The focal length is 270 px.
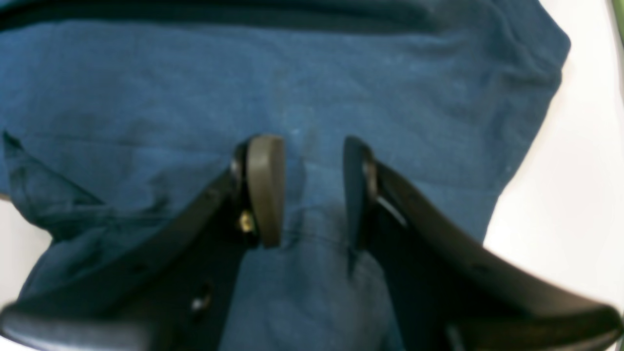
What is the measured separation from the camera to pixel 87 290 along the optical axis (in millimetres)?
49

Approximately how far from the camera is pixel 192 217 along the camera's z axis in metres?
0.07
